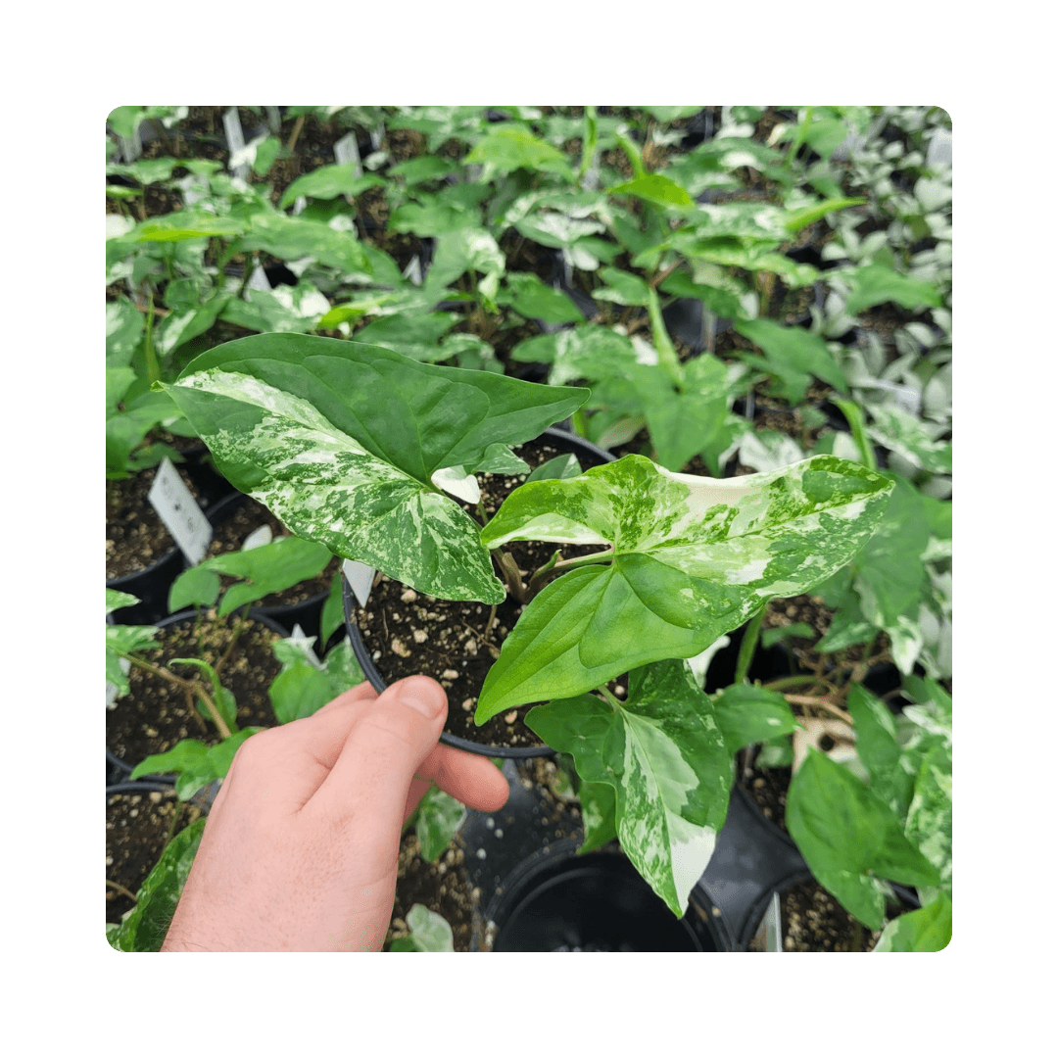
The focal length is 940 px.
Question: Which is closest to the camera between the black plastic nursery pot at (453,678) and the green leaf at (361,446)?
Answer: The green leaf.

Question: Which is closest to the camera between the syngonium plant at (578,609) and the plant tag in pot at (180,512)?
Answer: The syngonium plant.

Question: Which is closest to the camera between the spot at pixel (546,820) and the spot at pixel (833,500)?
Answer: The spot at pixel (833,500).

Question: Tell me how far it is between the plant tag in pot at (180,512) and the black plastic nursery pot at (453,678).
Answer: About 249 mm.

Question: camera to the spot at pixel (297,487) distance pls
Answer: About 268 mm.

